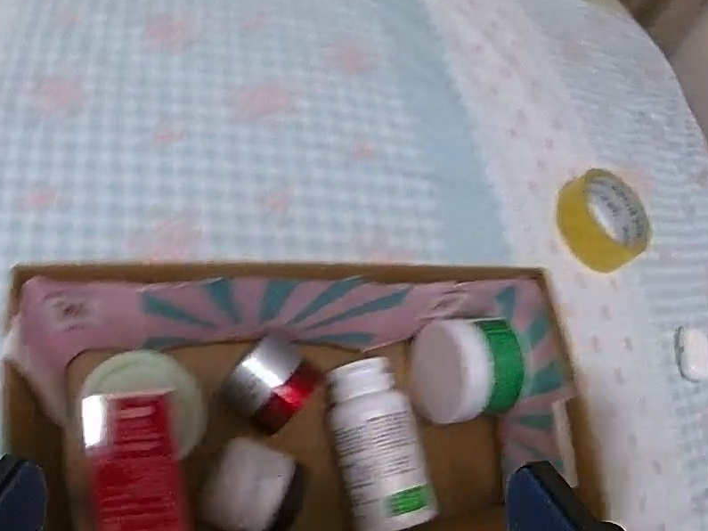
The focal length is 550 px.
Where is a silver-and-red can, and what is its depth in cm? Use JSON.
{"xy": [270, 382], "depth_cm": 30.2}
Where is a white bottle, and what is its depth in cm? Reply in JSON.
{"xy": [374, 427], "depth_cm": 31.0}
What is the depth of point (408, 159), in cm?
43.7
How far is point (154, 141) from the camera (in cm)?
38.8
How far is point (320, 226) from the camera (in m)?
0.39
